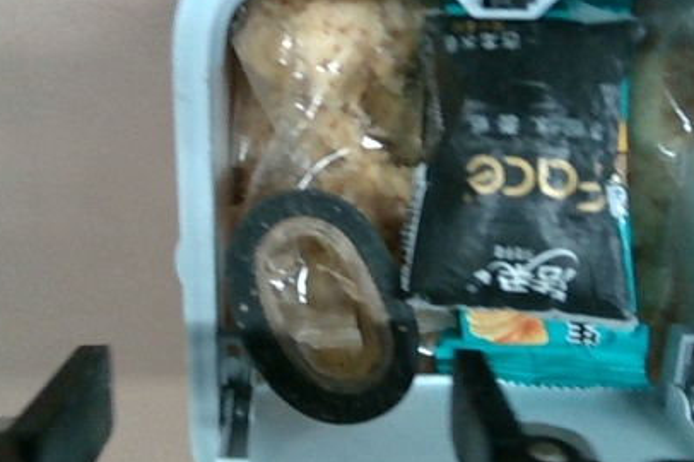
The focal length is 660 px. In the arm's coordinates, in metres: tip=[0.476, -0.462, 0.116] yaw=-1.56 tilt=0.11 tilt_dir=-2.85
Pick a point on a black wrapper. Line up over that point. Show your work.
Black wrapper: at (522, 182)
Spot straight below the gripper: (280, 394)
Error right in the image ≈ 0.060 m
Error up in the image ≈ 0.052 m
Image right, in the arm's axes = (cos(yaw), sin(yaw)) = (cos(-1.56), sin(-1.56)) = (0.011, -1.000)
Image up, in the arm's axes = (-sin(yaw), cos(yaw)) = (1.000, 0.011)
Move = error right × image right + error up × image up = 0.060 × (0.011, -1.000) + 0.052 × (1.000, 0.011) = (0.053, -0.059) m
New position = tip + move = (0.476, -0.462) + (0.053, -0.059) = (0.529, -0.521) m
Distance to move = √(0.053² + (-0.059)²) = 0.079 m
Lined up before moving (within 0.02 m)? 0.079 ≥ 0.02, so no
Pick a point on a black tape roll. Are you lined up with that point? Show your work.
Black tape roll: at (325, 313)
Spot straight below the gripper: (280, 394)
Error right in the image ≈ 0.012 m
Error up in the image ≈ 0.019 m
Image right, in the arm's axes = (cos(yaw), sin(yaw)) = (cos(-1.56), sin(-1.56)) = (0.011, -1.000)
Image up, in the arm's axes = (-sin(yaw), cos(yaw)) = (1.000, 0.011)
Move = error right × image right + error up × image up = 0.012 × (0.011, -1.000) + 0.019 × (1.000, 0.011) = (0.019, -0.012) m
New position = tip + move = (0.476, -0.462) + (0.019, -0.012) = (0.495, -0.474) m
Distance to move = √(0.019² + (-0.012)²) = 0.022 m
Lined up (within 0.02 m)? 0.022 ≥ 0.02, so no
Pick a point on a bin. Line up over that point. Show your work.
Bin: at (199, 72)
Spot straight below the gripper: (280, 394)
Error right in the image ≈ -0.015 m
Error up in the image ≈ 0.081 m
Image right, in the arm's axes = (cos(yaw), sin(yaw)) = (cos(-1.56), sin(-1.56)) = (0.011, -1.000)
Image up, in the arm's axes = (-sin(yaw), cos(yaw)) = (1.000, 0.011)
Move = error right × image right + error up × image up = -0.015 × (0.011, -1.000) + 0.081 × (1.000, 0.011) = (0.081, 0.016) m
New position = tip + move = (0.476, -0.462) + (0.081, 0.016) = (0.557, -0.446) m
Distance to move = √(0.081² + 0.016²) = 0.083 m
Lined up before moving (within 0.02 m)? 0.083 ≥ 0.02, so no
